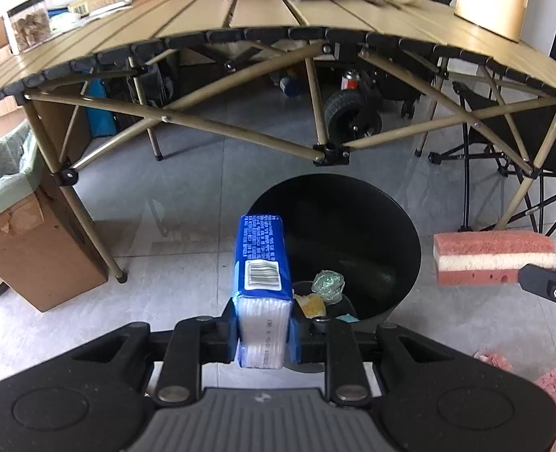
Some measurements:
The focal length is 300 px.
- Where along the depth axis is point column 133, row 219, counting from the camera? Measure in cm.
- 72.8 cm
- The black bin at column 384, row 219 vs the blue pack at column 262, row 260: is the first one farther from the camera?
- yes
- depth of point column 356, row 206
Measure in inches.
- 17.1 in
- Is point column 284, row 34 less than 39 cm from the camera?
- yes
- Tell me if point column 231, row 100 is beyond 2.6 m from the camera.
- no
